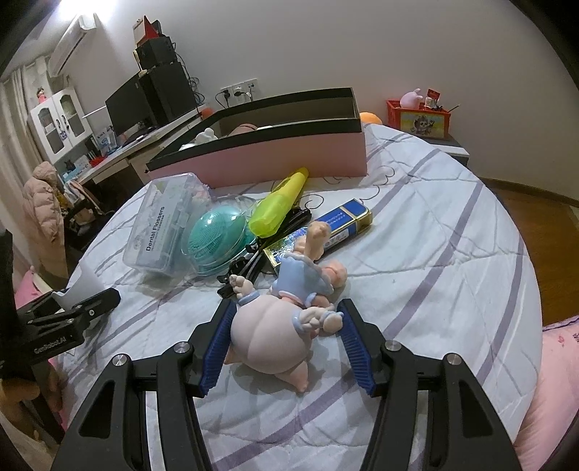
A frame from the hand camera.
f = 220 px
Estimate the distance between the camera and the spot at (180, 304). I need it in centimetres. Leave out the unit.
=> 14.6
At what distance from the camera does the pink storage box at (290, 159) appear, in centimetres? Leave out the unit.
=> 20.7
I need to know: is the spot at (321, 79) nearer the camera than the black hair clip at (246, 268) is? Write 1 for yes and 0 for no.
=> 0
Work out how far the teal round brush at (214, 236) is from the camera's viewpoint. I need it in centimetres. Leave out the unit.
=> 15.1
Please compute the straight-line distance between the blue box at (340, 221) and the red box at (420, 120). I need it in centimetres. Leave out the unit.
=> 111.6
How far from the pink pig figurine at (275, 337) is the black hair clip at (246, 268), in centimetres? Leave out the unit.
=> 6.7
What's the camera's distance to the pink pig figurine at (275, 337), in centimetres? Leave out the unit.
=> 8.5
